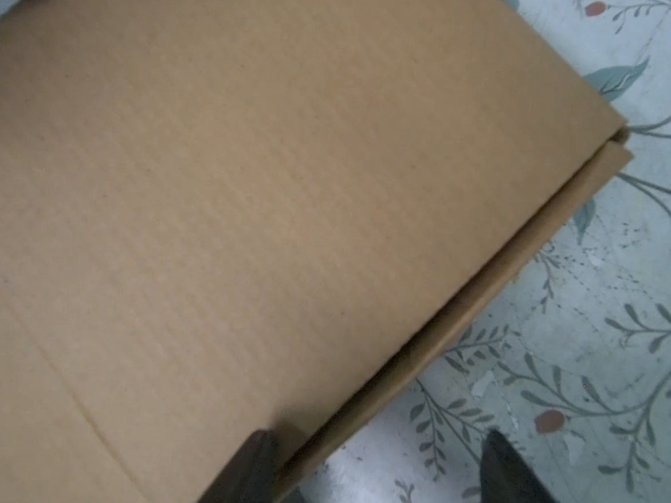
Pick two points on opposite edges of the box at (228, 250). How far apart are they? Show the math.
Physical span ~ 15.4 cm
Edges: (17, 6), (371, 415)
Span in the image = sqrt((371 - 17)**2 + (415 - 6)**2) = 541 px
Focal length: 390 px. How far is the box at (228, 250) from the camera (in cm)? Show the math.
Depth = focal length * physical span / span in the image = 390 * 15.4 / 541 = 11.1 cm
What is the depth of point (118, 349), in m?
0.101
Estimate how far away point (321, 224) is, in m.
0.102
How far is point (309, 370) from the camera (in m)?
0.096
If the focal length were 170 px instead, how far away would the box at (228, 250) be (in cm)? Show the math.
Depth = focal length * physical span / span in the image = 170 * 15.4 / 541 = 4.8 cm
